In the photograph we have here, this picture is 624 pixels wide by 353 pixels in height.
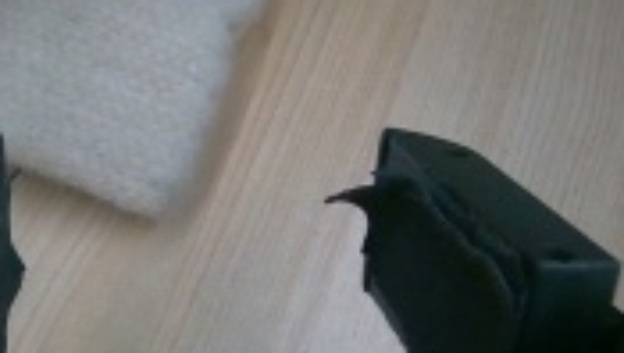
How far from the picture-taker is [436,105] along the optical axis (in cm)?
21.4

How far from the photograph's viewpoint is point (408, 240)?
102 millimetres

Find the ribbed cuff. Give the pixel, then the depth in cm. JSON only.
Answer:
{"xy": [80, 62], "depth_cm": 16.8}

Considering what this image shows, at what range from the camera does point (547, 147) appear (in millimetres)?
219

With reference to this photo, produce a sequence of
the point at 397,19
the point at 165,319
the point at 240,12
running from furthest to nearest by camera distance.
the point at 397,19, the point at 240,12, the point at 165,319

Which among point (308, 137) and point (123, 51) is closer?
point (123, 51)

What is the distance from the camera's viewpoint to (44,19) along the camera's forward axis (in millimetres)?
169

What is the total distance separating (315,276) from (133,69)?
0.207 ft

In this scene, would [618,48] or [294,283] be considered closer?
[294,283]

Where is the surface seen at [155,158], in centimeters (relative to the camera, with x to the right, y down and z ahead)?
(-3.4, -0.4, 16.7)

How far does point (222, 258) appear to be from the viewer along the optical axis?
17.8cm

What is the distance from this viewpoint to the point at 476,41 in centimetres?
22.7

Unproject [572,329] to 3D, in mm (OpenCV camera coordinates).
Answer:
(25, 15, 83)

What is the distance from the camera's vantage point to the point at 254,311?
175 mm

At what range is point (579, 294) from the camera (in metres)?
0.08

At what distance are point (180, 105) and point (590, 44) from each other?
4.93 inches

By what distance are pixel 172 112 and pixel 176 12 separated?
0.03 meters

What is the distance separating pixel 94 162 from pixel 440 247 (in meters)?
0.09
